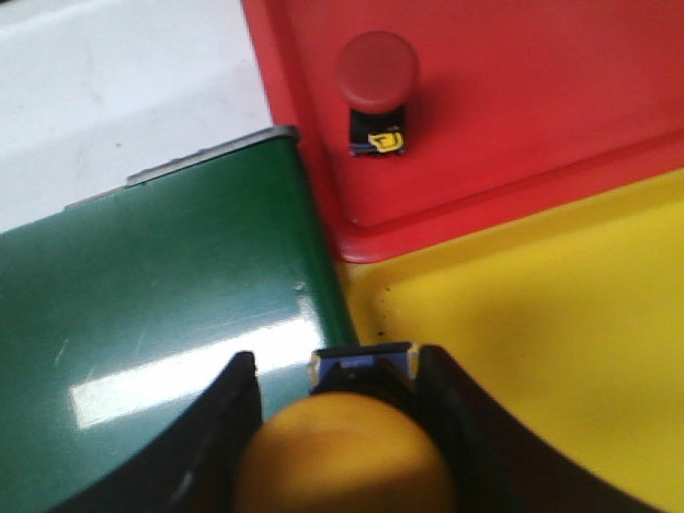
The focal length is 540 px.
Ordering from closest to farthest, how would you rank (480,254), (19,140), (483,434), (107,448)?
(483,434) → (107,448) → (480,254) → (19,140)

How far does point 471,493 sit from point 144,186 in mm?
212

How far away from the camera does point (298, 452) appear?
0.084 m

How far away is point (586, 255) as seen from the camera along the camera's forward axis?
0.293m

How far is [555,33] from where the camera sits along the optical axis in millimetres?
313

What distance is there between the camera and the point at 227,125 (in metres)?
0.323

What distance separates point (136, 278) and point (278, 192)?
2.94 inches

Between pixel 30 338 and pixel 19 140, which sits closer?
pixel 30 338

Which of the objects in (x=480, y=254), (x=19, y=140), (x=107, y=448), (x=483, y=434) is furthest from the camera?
(x=19, y=140)

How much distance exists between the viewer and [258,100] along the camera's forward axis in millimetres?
324

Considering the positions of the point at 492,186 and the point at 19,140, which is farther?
the point at 19,140

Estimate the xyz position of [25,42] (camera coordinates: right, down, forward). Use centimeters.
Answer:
(-20.1, -13.6, 34.0)

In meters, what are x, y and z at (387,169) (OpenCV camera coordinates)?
(0.026, -0.050, 0.308)

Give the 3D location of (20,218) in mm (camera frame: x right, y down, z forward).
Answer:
(-193, -23, 324)

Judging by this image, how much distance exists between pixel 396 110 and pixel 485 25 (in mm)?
102

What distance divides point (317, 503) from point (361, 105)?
0.189 m

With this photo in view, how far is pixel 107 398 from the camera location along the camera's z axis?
237 millimetres

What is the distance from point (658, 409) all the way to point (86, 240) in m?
0.292

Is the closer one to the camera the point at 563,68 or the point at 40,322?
the point at 40,322

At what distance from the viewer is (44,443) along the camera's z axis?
0.775 feet

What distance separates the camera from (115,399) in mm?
236

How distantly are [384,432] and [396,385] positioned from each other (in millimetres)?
20

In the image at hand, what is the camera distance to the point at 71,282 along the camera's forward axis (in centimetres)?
24.4
